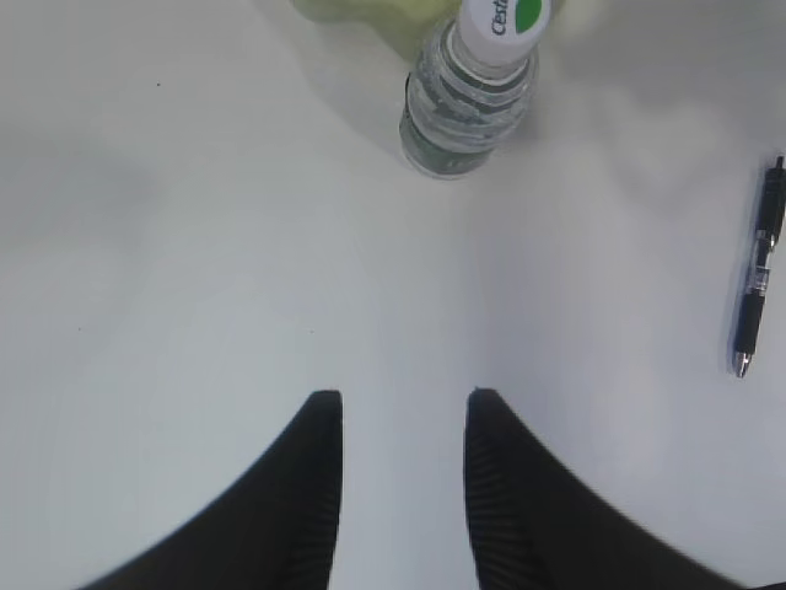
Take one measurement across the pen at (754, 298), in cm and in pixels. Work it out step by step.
Actual size ≈ 14.8 cm
Endpoints: (740, 377), (781, 157)
Size in pixels = √((781 - 740)² + (377 - 157)²) = 224 px
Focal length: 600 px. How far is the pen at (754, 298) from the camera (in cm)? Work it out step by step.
Distance = focal length · actual size / size in pixels = 600 · 14.8 / 224 = 39.6 cm
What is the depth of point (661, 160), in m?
0.404
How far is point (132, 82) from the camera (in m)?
0.392
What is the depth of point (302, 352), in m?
0.388
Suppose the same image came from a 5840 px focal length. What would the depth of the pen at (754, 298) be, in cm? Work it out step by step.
Distance = focal length · actual size / size in pixels = 5840 · 14.8 / 224 = 385.9 cm
